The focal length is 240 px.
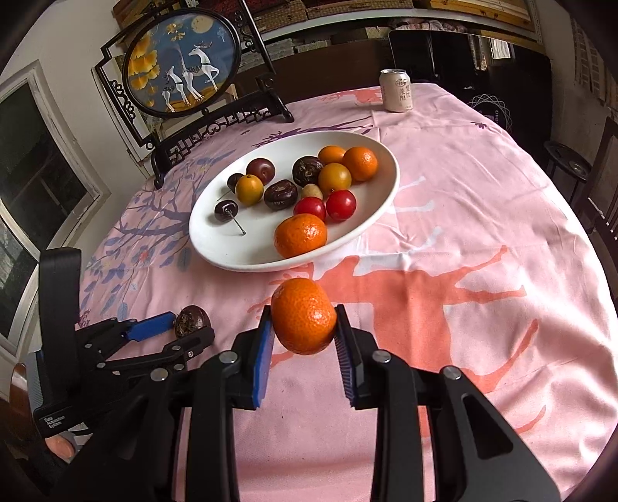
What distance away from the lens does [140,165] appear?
121.3 cm

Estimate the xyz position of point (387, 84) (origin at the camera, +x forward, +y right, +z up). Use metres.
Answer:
(0.363, 0.162, 0.331)

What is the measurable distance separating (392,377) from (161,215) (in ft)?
1.544

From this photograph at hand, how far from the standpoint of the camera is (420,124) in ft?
1.061

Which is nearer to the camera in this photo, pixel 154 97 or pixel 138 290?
pixel 138 290

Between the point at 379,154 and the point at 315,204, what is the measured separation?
0.113 m

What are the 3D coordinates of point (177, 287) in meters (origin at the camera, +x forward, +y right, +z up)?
(0.253, -0.154, -0.043)

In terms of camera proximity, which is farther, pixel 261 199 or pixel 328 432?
pixel 261 199

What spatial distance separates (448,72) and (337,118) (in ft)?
7.632

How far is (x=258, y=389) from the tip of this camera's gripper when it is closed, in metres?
0.064

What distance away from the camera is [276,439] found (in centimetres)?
12.8

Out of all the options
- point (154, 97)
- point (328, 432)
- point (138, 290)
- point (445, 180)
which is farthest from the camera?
point (154, 97)

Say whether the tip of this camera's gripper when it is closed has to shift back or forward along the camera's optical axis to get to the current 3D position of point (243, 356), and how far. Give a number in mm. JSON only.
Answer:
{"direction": "back", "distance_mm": 49}

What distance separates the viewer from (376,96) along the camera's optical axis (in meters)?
0.500

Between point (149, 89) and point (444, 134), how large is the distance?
0.648 metres

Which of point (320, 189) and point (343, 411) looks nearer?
point (343, 411)

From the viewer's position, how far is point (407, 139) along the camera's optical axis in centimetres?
31.0

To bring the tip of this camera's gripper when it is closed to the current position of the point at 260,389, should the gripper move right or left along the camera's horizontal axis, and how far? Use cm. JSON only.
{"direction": "left", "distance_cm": 1.7}

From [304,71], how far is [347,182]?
42.44 inches

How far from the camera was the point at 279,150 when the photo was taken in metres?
0.348

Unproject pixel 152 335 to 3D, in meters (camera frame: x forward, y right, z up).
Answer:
(0.190, -0.152, -0.082)

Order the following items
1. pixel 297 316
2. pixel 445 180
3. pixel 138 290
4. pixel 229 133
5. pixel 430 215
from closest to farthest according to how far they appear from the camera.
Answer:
pixel 297 316 < pixel 430 215 < pixel 445 180 < pixel 138 290 < pixel 229 133

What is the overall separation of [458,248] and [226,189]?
30.5 cm

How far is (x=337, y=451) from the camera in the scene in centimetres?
11.3

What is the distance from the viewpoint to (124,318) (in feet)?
0.808

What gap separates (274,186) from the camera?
273 mm

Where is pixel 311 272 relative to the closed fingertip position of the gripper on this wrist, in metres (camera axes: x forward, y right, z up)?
(0.087, 0.004, 0.018)
